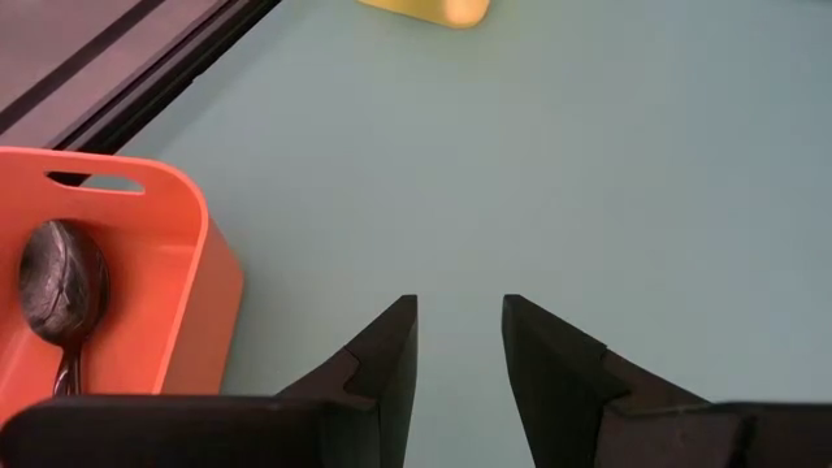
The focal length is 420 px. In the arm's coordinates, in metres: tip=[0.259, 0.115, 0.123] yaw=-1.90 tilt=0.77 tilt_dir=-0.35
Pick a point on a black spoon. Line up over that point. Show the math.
Black spoon: at (65, 277)
Going straight down, the gripper lands at: (435, 371)
Error right in the image ~ -0.194 m
Error up in the image ~ 0.043 m
Image right, in the arm's axes = (cos(yaw), sin(yaw)) = (cos(-1.90), sin(-1.90)) = (-0.323, -0.946)
Image up, in the arm's axes = (-sin(yaw), cos(yaw)) = (0.946, -0.323)
Move = error right * image right + error up * image up = -0.194 * (-0.323, -0.946) + 0.043 * (0.946, -0.323) = (0.103, 0.170) m
Goal = tip + move = (0.259, 0.115) + (0.103, 0.170) = (0.362, 0.285) m
Distance to move = sqrt(0.103**2 + 0.170**2) = 0.199 m
Lined up before moving (within 0.02 m)? 0.199 >= 0.02, so no
